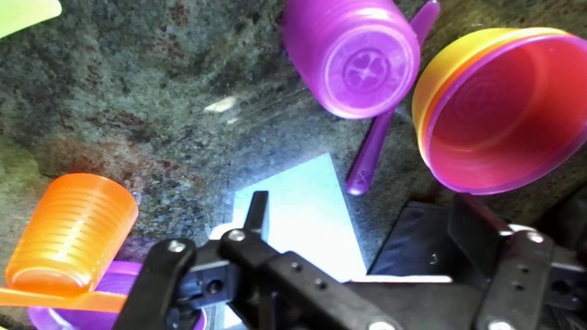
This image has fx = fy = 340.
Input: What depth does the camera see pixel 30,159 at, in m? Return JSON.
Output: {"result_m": 0.276}
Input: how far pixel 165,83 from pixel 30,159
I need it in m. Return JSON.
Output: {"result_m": 0.137}
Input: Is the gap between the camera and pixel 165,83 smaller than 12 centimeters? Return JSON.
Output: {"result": false}
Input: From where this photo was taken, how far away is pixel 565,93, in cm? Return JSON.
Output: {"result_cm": 23.8}
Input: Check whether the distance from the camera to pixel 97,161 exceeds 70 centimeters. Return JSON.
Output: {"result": false}
